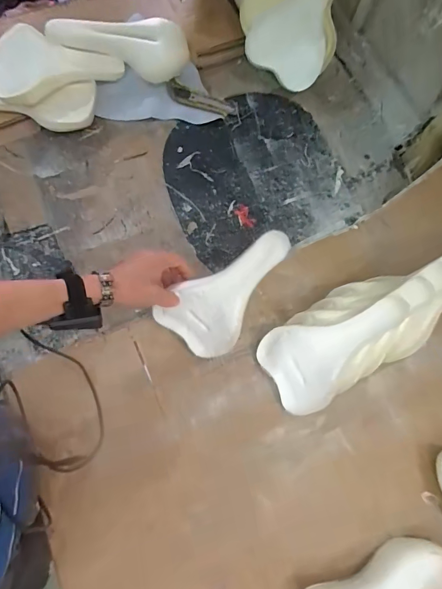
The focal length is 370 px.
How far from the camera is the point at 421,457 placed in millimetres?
612

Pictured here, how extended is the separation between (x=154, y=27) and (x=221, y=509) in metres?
0.891

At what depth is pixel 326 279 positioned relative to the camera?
0.698 metres

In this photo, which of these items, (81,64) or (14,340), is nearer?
(14,340)

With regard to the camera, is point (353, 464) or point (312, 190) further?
point (312, 190)

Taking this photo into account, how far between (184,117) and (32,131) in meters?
0.308

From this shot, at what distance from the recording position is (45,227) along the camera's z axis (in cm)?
69.9

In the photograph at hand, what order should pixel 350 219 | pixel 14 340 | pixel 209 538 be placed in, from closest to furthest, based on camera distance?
pixel 209 538
pixel 14 340
pixel 350 219

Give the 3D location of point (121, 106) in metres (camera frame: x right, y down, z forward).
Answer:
(-0.204, -0.387, 0.758)

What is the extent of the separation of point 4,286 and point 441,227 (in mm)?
659

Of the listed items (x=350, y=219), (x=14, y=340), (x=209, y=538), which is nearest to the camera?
(x=209, y=538)

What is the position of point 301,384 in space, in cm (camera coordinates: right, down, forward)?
(13.0, 14.5, 59.2)

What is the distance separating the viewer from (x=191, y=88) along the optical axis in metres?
0.760

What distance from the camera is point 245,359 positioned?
0.643 m

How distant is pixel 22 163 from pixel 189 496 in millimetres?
704

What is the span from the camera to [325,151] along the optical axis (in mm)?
761

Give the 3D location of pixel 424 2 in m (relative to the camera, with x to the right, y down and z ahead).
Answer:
(0.360, -0.518, 0.653)

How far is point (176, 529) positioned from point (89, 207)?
1.909ft

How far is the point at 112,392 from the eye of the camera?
24.82 inches

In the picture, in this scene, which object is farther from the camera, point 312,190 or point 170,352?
point 312,190

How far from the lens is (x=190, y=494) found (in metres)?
0.585

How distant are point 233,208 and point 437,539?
65.9 cm

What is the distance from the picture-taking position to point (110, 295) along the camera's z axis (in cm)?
48.3
